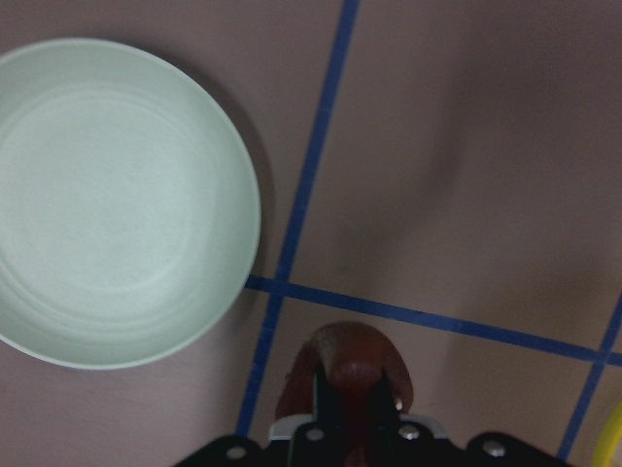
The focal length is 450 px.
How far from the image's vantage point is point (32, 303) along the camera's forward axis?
0.973 feet

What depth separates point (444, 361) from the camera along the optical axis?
32.5 cm

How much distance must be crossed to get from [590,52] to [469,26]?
8.1 centimetres

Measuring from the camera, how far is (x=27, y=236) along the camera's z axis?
0.292 metres

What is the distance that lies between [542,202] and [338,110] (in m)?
0.152

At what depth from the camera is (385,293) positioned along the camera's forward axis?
1.028 ft

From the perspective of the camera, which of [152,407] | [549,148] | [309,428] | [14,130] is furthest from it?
[152,407]

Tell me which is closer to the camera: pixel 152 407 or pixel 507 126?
pixel 507 126

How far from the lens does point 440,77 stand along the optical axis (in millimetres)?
288

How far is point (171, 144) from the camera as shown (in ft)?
0.937

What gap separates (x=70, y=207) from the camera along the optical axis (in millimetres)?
290

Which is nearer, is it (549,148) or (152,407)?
(549,148)

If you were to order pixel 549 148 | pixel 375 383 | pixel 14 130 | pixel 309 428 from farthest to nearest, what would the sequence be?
pixel 549 148
pixel 14 130
pixel 375 383
pixel 309 428

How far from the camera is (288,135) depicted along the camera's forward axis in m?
0.291

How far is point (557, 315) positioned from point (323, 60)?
0.790ft

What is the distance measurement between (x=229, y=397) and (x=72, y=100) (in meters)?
0.223

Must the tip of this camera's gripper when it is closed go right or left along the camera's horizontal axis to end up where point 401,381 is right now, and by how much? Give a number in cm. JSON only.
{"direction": "right", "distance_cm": 1.8}

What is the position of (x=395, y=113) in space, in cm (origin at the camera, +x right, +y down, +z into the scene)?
(5.2, -7.7, 29.1)

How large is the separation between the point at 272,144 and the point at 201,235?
0.076 m

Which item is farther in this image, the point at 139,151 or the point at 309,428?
the point at 139,151

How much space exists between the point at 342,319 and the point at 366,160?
11.1cm

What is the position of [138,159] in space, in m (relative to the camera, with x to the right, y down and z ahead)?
(-0.113, -0.047, 0.286)

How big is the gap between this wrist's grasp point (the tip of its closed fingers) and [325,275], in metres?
0.152

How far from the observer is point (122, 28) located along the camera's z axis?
0.900 ft

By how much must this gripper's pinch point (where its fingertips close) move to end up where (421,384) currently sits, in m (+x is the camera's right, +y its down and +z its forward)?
(0.065, 0.052, 0.167)

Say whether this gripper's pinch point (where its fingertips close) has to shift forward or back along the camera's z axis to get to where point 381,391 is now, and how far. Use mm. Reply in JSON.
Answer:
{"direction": "back", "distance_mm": 20}

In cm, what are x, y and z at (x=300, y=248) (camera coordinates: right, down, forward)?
(-1.0, 1.1, 30.5)
